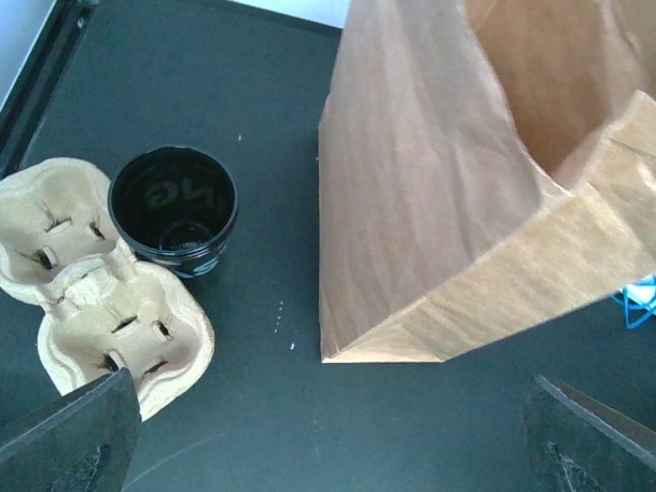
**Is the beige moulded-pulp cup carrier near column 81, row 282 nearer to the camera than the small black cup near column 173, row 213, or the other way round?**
The beige moulded-pulp cup carrier sits closer.

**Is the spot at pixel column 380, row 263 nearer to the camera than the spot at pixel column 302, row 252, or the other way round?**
The spot at pixel column 380, row 263 sits closer.

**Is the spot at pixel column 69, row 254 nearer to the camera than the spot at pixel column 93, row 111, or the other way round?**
The spot at pixel column 69, row 254 sits closer.

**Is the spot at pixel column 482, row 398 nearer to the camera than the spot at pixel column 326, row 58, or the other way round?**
The spot at pixel column 482, row 398 sits closer.

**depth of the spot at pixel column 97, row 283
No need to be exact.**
Roughly 31 centimeters.

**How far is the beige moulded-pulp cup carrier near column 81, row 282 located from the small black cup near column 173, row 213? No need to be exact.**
Looks like 10 centimeters.

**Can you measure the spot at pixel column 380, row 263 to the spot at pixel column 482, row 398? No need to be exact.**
I get 25 centimeters.

